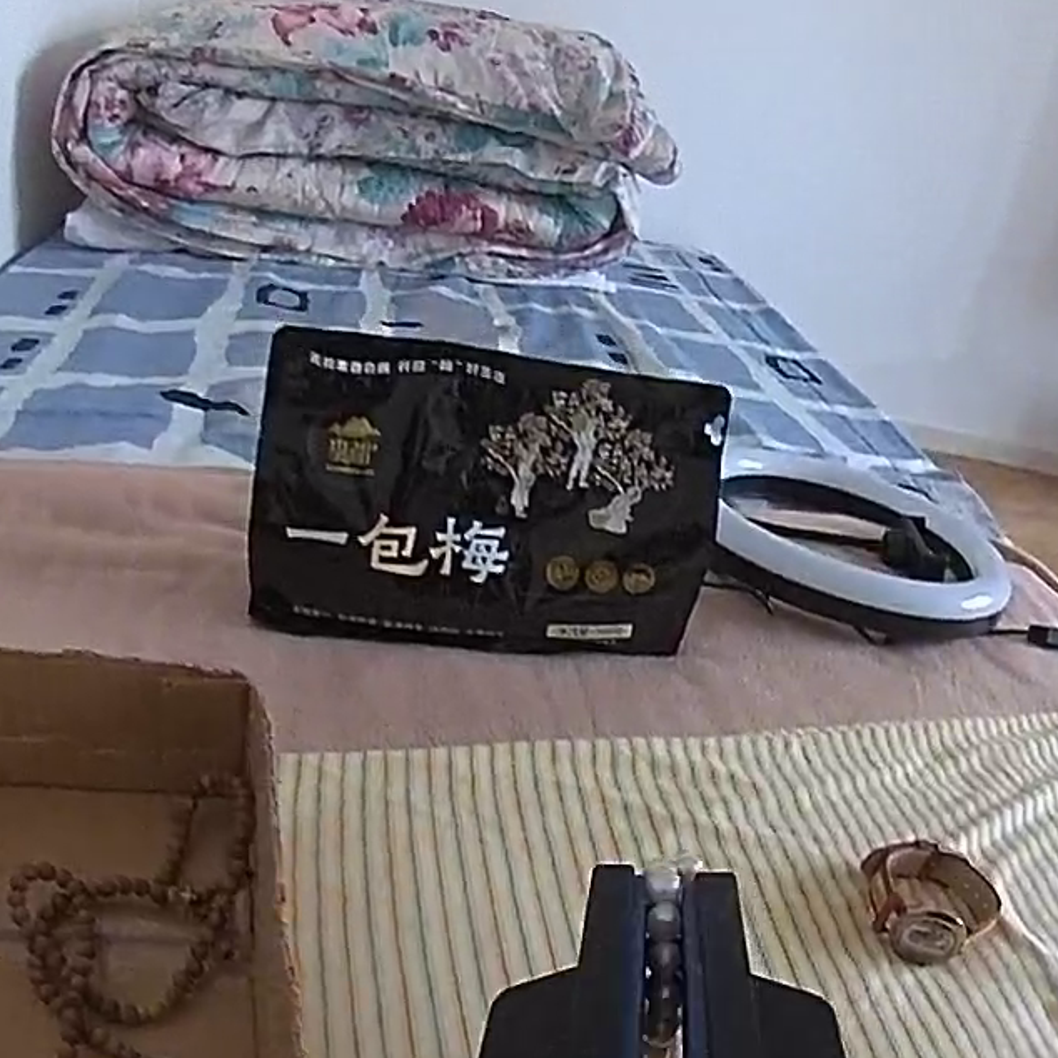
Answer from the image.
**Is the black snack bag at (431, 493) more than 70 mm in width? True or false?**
true

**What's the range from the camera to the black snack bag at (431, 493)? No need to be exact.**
496 mm

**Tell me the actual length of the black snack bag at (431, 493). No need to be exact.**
235 mm

